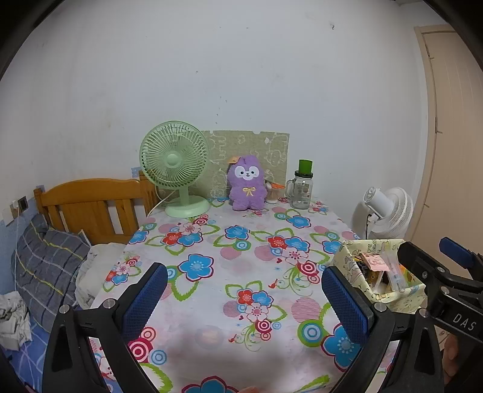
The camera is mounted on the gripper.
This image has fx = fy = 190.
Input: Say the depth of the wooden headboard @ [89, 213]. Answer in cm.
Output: I'd say 71.3 centimeters.
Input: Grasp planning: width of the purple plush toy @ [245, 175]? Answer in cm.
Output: It's about 12.4 centimeters across.
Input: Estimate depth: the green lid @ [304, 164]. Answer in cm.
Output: Looks like 64.2 centimeters.
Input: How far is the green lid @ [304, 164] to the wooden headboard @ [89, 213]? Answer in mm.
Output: I get 1030 millimeters.
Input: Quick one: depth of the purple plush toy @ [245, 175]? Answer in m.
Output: About 0.671 meters.
